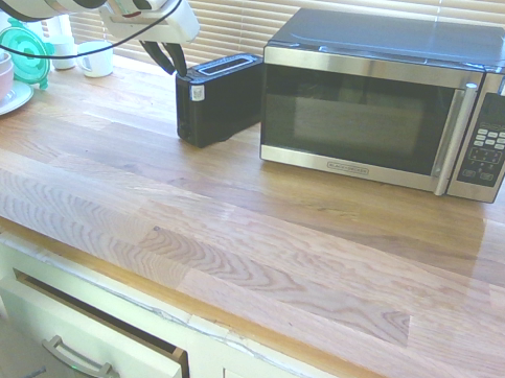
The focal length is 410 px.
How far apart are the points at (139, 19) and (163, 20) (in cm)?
5.6
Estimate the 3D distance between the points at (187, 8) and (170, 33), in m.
0.05
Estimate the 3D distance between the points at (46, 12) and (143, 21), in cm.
16.6
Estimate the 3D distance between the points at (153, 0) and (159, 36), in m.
0.10
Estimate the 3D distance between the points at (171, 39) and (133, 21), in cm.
7.8
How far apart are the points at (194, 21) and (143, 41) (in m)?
0.14
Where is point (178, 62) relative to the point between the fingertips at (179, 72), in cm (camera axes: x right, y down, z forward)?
0.6, -1.2, -5.0
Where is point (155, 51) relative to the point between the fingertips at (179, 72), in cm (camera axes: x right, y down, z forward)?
-3.9, -3.3, -3.9
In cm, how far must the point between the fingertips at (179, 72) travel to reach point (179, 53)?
6.6
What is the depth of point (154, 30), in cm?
70.2
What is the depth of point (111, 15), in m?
0.73
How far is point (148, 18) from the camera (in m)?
0.69
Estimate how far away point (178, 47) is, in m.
0.74
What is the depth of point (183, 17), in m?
0.65
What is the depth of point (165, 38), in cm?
70.3
